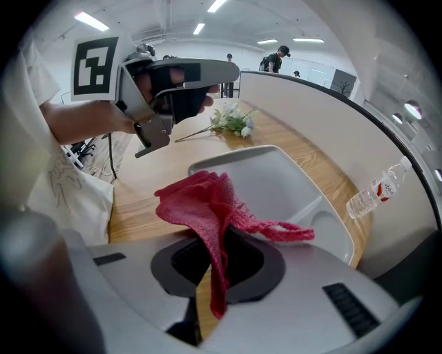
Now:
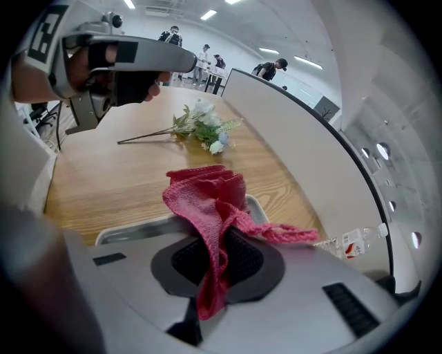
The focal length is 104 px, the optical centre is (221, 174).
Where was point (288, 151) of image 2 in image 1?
[307, 126]
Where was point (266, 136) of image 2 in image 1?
[285, 119]
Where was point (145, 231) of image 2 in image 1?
[217, 160]
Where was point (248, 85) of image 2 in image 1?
[261, 82]
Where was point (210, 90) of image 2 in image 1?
[226, 96]
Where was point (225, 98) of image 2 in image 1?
[242, 98]
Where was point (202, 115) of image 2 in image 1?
[230, 112]
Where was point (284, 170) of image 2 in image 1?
[308, 143]
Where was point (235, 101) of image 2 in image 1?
[251, 98]
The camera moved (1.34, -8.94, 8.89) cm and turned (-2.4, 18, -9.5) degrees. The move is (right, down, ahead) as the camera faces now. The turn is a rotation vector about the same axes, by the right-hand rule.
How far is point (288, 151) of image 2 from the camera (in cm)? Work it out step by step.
In image 1: (307, 126)
Lens distortion: too large to triangulate
Estimated depth: about 41.6 cm
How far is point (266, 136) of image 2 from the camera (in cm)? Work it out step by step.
In image 1: (285, 119)
Lens distortion: too large to triangulate
Estimated depth: about 49.7 cm
